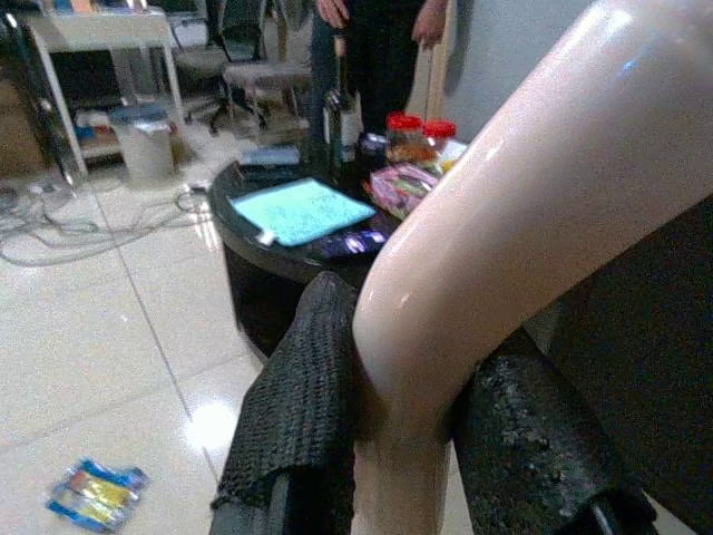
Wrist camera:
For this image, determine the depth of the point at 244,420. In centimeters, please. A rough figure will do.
It's roughly 6 centimeters from the lens.
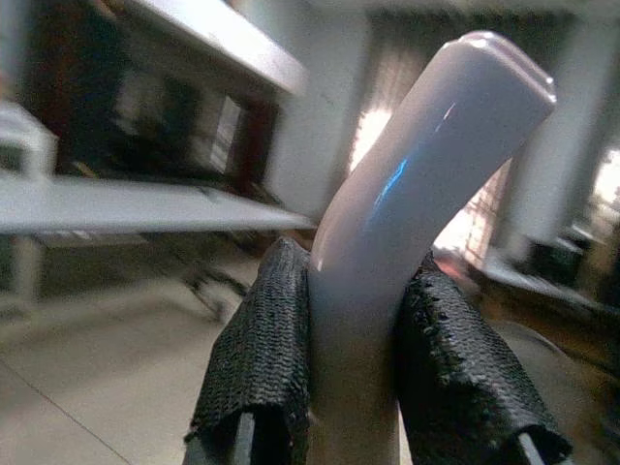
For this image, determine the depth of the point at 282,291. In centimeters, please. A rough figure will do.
It's roughly 7 centimeters from the lens.
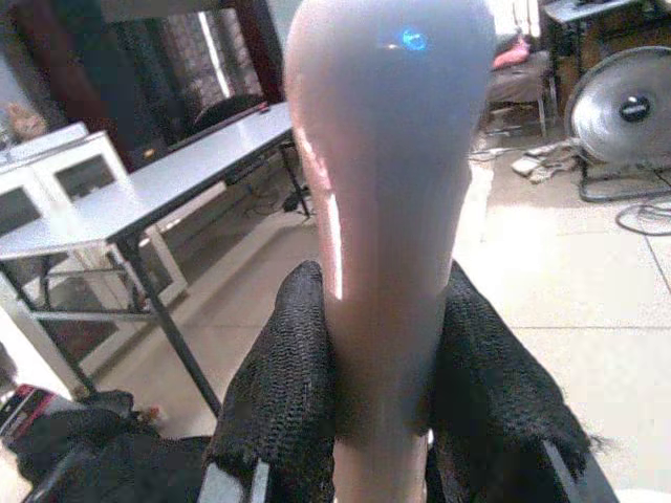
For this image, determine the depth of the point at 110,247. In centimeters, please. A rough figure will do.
It's roughly 87 centimeters from the lens.
